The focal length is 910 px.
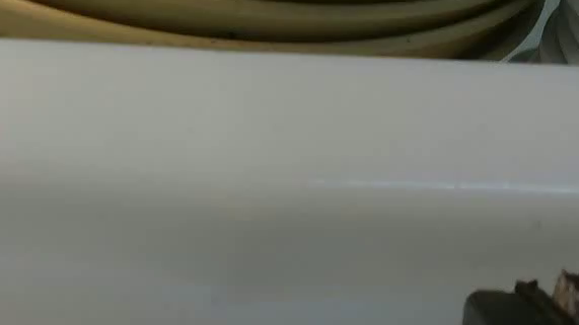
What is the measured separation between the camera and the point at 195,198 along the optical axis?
0.110m

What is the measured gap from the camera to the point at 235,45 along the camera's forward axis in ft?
0.688

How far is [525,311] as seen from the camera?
11.0cm

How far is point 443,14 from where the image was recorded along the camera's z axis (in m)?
0.226

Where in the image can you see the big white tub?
(53,176)

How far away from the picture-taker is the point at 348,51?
0.218 metres

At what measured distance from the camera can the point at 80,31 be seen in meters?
0.208

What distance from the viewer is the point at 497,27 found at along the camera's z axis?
24.4 cm

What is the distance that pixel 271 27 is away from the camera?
8.23 inches
